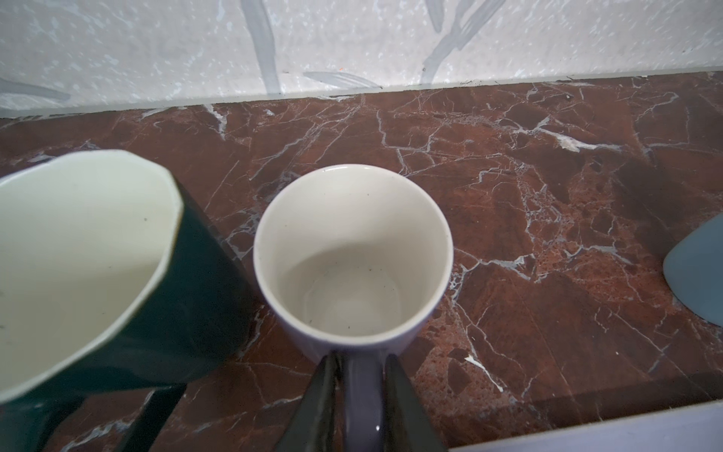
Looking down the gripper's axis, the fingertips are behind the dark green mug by 0.047 m.
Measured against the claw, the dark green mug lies left.
